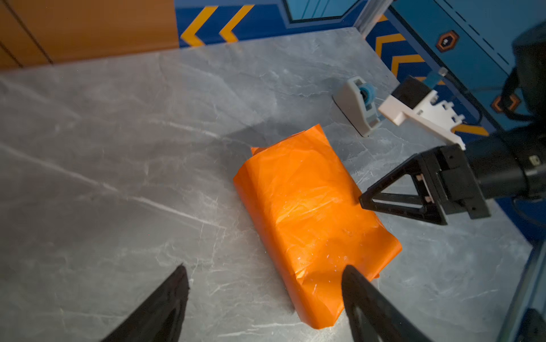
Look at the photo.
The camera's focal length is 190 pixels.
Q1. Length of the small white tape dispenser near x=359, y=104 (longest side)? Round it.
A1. roughly 0.11m

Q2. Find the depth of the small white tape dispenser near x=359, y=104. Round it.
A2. roughly 0.40m

